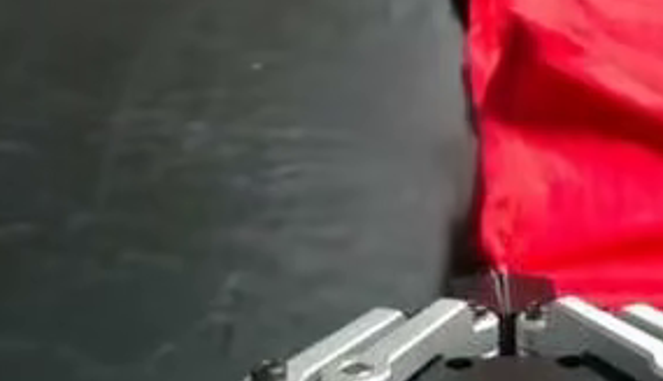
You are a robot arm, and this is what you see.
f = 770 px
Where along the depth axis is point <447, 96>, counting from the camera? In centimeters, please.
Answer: About 30.9 cm.
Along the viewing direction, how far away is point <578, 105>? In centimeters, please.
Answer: About 28.5 cm.
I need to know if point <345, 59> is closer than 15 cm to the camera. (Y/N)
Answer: N.
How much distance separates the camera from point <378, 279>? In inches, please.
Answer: About 9.1 in.
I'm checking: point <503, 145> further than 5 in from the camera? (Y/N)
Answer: Y.
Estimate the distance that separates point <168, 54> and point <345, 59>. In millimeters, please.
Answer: About 73 mm.
